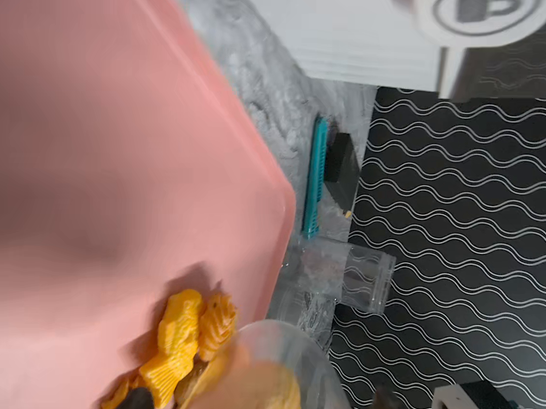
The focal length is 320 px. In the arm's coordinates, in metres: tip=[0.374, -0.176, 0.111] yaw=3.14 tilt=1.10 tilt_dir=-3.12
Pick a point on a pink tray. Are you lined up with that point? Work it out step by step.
Pink tray: pixel (44, 172)
Going straight down, the gripper lands at: (62, 310)
Offset right in the picture ~ 0.008 m, after correcting for the viewing angle (in raw pixels, the point is left of the landing spot)
Offset up in the picture ~ 0.053 m
Picture right, in the arm's axes = (cos(yaw), sin(yaw)) = (cos(3.14), sin(3.14)) = (-1.000, 0.002)
Picture up, in the arm's axes = (-sin(yaw), cos(yaw)) = (-0.002, -1.000)
Move = offset right * picture right + offset up * picture up = 0.008 * (-1.000, 0.002) + 0.053 * (-0.002, -1.000) = (-0.008, -0.053) m
New position = tip + move = (0.374, -0.176) + (-0.008, -0.053) = (0.366, -0.229) m
Distance to move = sqrt((-0.008)**2 + (-0.053)**2) = 0.054 m
Lined up (within 0.02 m)? 0.054 >= 0.02, so no
